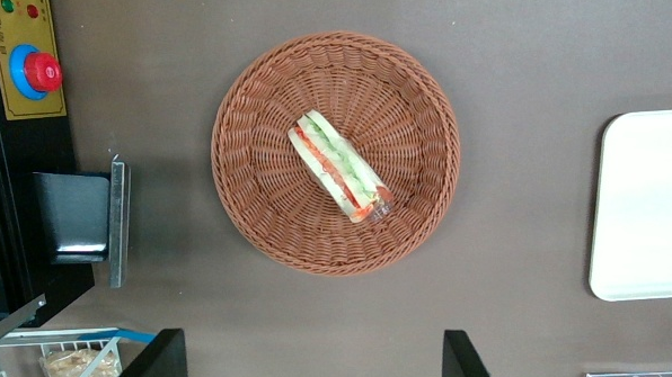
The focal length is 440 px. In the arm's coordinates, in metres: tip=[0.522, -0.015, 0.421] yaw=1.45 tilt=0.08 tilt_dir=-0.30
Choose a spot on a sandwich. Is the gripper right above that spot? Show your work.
Sandwich: pixel (339, 167)
Where the gripper would land: (341, 172)
Gap right in the image ≈ -0.003 m
Gap up in the image ≈ 0.005 m
Image right, in the arm's axes = (cos(yaw), sin(yaw)) = (cos(1.45), sin(1.45)) = (0.121, 0.993)
Image up, in the arm's axes = (-sin(yaw), cos(yaw)) = (-0.993, 0.121)
Move = gap right · image right + gap up · image up = -0.003 · (0.121, 0.993) + 0.005 · (-0.993, 0.121) = (-0.005, -0.002) m
New position = tip + move = (0.522, -0.015) + (-0.005, -0.002) = (0.517, -0.017) m
Distance to move = √((-0.005)² + (-0.002)²) = 0.005 m
Lined up (within 0.02 m)? 0.005 < 0.02, so yes
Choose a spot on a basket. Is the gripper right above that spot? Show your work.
Basket: pixel (258, 91)
Where the gripper would land: (341, 172)
Gap right in the image ≈ -0.099 m
Gap up in the image ≈ 0.087 m
Image right, in the arm's axes = (cos(yaw), sin(yaw)) = (cos(1.45), sin(1.45)) = (0.121, 0.993)
Image up, in the arm's axes = (-sin(yaw), cos(yaw)) = (-0.993, 0.121)
Move = gap right · image right + gap up · image up = -0.099 · (0.121, 0.993) + 0.087 · (-0.993, 0.121) = (-0.098, -0.088) m
New position = tip + move = (0.522, -0.015) + (-0.098, -0.088) = (0.424, -0.103) m
Distance to move = √((-0.098)² + (-0.088)²) = 0.132 m
Lined up (within 0.02 m)? 0.132 ≥ 0.02, so no
